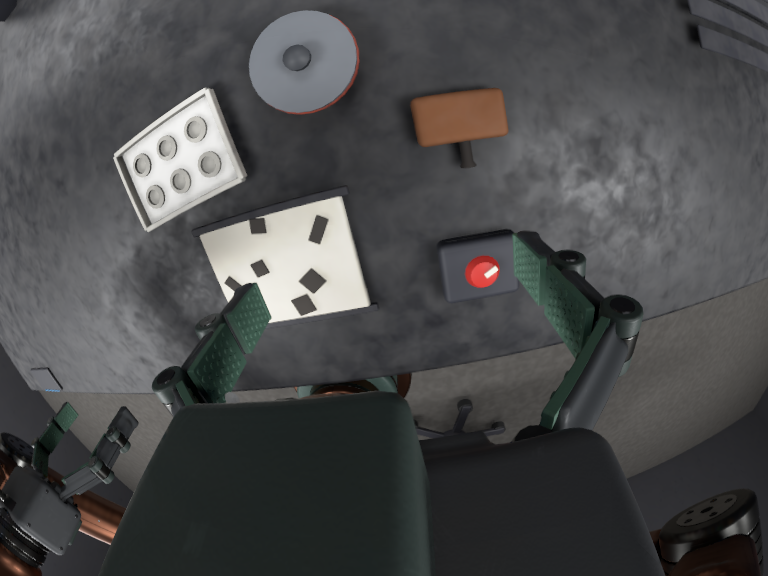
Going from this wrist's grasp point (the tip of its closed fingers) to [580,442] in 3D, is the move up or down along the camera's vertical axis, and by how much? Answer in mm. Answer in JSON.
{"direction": "down", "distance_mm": 29}

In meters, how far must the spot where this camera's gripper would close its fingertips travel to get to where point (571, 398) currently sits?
0.118

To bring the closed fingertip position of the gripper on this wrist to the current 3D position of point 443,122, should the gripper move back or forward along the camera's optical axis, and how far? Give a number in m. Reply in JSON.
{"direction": "forward", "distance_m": 0.164}

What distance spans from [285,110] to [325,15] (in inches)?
4.71

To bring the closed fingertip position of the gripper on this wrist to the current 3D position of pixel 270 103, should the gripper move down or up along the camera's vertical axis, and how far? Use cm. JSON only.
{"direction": "up", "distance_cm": 20.3}

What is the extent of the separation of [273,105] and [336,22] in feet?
0.387

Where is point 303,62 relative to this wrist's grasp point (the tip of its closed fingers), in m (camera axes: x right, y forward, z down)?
(-0.083, 0.107, -0.227)

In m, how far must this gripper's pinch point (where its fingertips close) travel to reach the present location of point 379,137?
0.264

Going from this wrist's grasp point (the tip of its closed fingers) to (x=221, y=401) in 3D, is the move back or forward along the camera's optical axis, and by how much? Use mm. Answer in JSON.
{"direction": "back", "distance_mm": 50}

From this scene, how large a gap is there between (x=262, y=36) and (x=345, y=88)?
0.390ft

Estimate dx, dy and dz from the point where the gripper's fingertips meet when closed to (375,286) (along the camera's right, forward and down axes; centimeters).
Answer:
(-1.2, 29.6, 0.3)

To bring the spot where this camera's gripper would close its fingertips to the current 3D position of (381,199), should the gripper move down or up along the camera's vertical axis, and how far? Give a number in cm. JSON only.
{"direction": "up", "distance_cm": 10.6}

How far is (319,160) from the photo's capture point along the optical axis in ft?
1.261

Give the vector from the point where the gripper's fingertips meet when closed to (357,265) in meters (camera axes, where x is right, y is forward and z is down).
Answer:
(-0.035, 0.270, -0.025)

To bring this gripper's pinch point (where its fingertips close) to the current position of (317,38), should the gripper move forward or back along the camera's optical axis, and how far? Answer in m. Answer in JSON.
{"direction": "forward", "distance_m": 0.108}

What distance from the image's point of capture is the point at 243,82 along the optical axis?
0.332m

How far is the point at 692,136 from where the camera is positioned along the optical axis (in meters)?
0.325

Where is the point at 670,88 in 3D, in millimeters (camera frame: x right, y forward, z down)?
(428, 296, -298)

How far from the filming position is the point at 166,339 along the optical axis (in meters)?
0.532

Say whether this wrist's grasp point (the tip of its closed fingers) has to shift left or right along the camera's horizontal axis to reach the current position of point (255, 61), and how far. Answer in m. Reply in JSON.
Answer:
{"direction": "left", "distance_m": 0.144}
